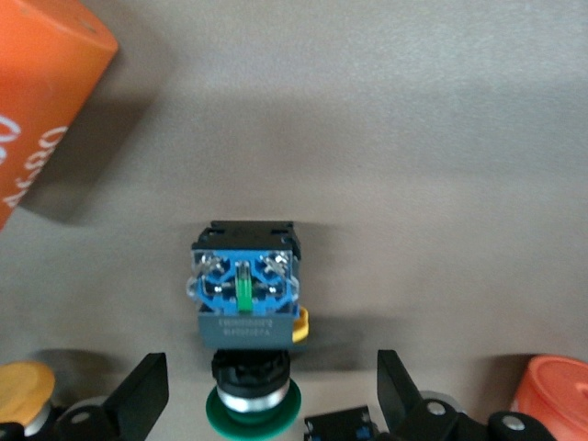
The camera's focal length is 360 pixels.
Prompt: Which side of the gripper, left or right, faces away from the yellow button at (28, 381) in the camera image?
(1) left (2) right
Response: (2) right

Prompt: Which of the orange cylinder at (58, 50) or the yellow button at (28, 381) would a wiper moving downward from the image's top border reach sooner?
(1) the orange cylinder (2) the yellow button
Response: (1) the orange cylinder

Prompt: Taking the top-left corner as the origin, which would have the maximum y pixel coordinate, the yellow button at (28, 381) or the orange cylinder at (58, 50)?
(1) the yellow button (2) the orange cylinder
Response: (1) the yellow button

